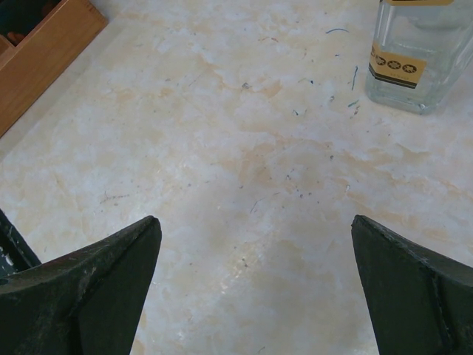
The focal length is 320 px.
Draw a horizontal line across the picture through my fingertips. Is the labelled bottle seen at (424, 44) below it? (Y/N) N.
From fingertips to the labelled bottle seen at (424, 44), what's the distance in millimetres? 152 mm.
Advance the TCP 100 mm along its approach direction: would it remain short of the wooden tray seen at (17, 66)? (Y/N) Y.
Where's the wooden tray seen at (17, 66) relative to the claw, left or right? Left.
